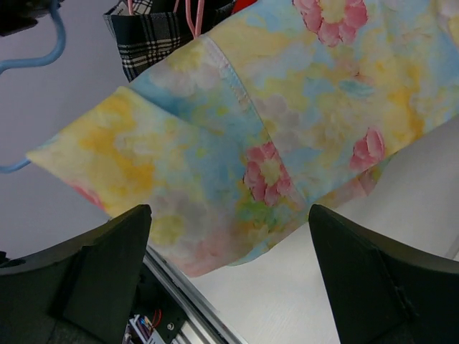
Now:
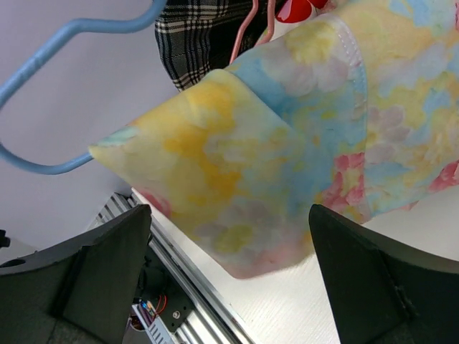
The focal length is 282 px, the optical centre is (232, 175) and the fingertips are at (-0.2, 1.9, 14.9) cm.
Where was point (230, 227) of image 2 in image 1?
[159, 218]
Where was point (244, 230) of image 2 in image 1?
[175, 221]
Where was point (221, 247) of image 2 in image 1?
[157, 238]
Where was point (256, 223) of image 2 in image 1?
[183, 213]
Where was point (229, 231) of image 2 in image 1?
[160, 222]
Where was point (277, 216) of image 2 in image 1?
[200, 203]
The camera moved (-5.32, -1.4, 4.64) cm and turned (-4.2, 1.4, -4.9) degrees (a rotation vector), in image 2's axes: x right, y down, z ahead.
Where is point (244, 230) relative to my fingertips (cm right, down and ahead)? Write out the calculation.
In image 1: (175, 221)
Lens distortion: small
Corrected for the turn = (175, 221) rotated by (4.2, -1.4, 4.9) degrees = (165, 195)
Parallax in x = 165 - 244 = -79 px
Pixels from centre = 165 - 232 = -67 px
Depth = (focal length × move right - pixels from centre × move ahead) / parallax = (282 × (-5.32) - (-67) × 4.64) / (-79) = (-1500.24 - (-310.88)) / (-79) = -1189.36 / (-79) = 15.1 cm
Right of the camera = (x - centre x) × depth / focal length = (244 - 232) × 15.1 / 282 = 0.6 cm
Down from the camera = (y - centre y) × depth / focal length = (230 - 175) × 15.1 / 282 = 2.9 cm
From the fingertips = (right, down, depth) - fingertips = (0.6, 2.9, 15.1) - (-0.2, 1.9, 14.9) = (0.8, 1.0, 0.2) cm
Between the fingers? yes
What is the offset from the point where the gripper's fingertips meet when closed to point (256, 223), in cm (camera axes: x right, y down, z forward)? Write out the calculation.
In image 1: (183, 213)
Lens distortion: small
Corrected for the turn = (183, 213) rotated by (4.2, -1.4, 4.9) degrees = (174, 188)
Parallax in x = 174 - 256 = -82 px
Pixels from centre = 174 - 232 = -58 px
Depth = (focal length × move right - pixels from centre × move ahead) / parallax = (282 × (-5.32) - (-58) × 4.64) / (-82) = (-1500.24 - (-269.12)) / (-82) = -1231.12 / (-82) = 15.0 cm
Right of the camera = (x - centre x) × depth / focal length = (256 - 232) × 15.0 / 282 = 1.3 cm
Down from the camera = (y - centre y) × depth / focal length = (223 - 175) × 15.0 / 282 = 2.6 cm
From the fingertips = (right, down, depth) - fingertips = (1.3, 2.6, 15.0) - (-0.2, 1.9, 14.9) = (1.5, 0.7, 0.1) cm
Between the fingers? yes
